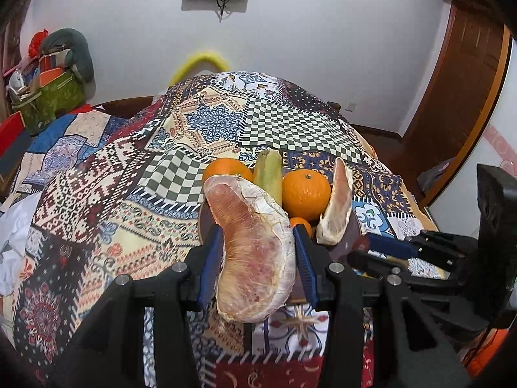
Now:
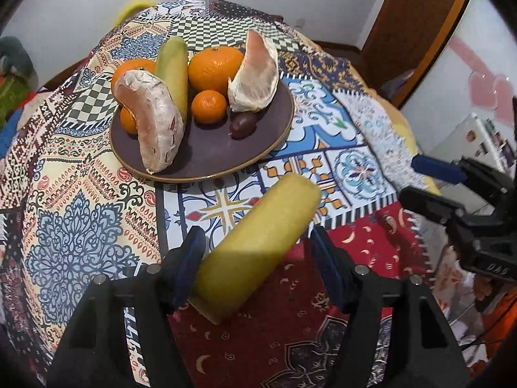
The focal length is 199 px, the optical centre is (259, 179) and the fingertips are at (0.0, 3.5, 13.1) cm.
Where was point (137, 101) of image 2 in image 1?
[252, 226]
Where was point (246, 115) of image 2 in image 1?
[326, 246]
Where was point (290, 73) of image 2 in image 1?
[356, 195]
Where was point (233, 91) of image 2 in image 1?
[323, 228]
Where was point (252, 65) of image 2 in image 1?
[338, 200]
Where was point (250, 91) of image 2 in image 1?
[334, 227]
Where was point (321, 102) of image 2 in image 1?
[378, 231]
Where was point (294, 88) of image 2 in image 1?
[360, 215]
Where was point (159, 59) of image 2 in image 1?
[260, 172]
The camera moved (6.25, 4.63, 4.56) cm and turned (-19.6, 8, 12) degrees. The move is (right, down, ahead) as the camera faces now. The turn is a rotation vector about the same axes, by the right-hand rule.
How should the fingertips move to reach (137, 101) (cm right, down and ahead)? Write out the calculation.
Same point in image 1: (252, 226)
Lens distortion: too large to triangulate
Depth: about 12.1 cm
Right of the camera: about -9.2 cm
Down from the camera: about -5.9 cm
From the fingertips = (right, down, depth) - fingertips = (-9.2, -5.9, 12.1) - (0.0, 3.5, 13.1) = (-9.2, -9.4, -1.0) cm
Between the fingers? no
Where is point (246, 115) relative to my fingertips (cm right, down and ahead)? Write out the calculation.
Same point in image 1: (326, 246)
Lens distortion: too large to triangulate
Depth: about 17.1 cm
Right of the camera: about -1.1 cm
Down from the camera: about -5.7 cm
From the fingertips = (right, down, depth) - fingertips = (-1.1, -5.7, 17.1) - (0.0, 3.5, 13.1) = (-1.1, -9.2, 4.0) cm
Between the fingers? no
